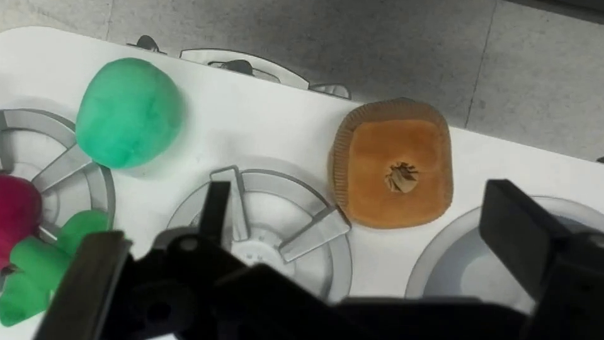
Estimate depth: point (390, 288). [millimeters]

334 millimeters

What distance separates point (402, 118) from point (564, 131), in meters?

0.628 meters

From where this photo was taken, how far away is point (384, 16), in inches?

29.9 inches

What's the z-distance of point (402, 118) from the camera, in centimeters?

26.6 centimeters

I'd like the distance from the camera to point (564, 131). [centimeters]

77.2 centimeters

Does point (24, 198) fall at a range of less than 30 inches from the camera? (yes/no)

Yes

